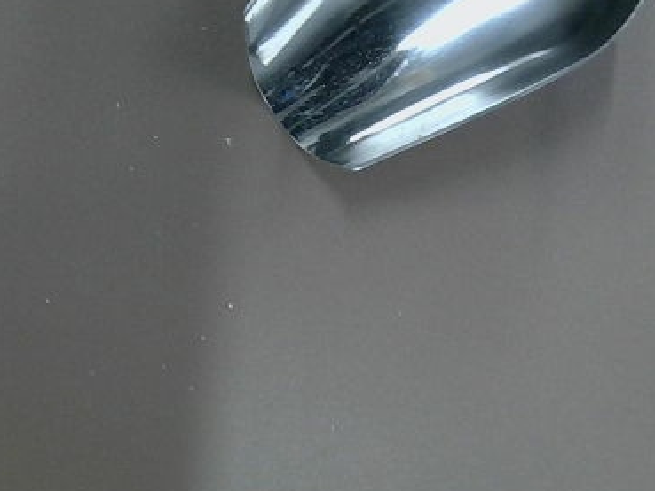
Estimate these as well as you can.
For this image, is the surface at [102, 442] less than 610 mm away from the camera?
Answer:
yes
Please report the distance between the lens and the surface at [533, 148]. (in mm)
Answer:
309 mm
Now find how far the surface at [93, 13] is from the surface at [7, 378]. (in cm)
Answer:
14.5 cm
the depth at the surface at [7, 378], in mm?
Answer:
321 mm
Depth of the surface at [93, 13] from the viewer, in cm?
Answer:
31.0 cm
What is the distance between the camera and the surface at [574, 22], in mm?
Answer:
279 mm
